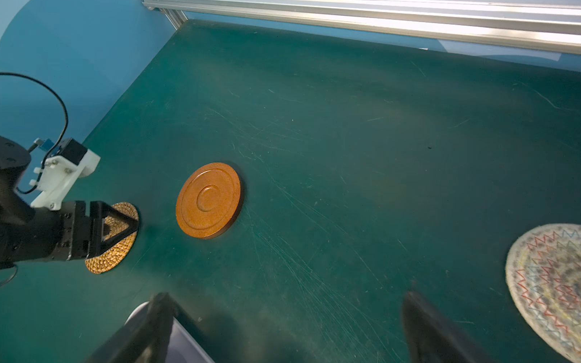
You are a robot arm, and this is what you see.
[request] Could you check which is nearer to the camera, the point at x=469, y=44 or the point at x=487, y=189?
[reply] point at x=487, y=189
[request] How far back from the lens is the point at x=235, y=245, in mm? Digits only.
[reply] 328
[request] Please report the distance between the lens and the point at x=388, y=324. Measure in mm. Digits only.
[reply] 249
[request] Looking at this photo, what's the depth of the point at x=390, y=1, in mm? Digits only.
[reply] 303
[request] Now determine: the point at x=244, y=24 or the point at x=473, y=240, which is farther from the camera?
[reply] point at x=244, y=24
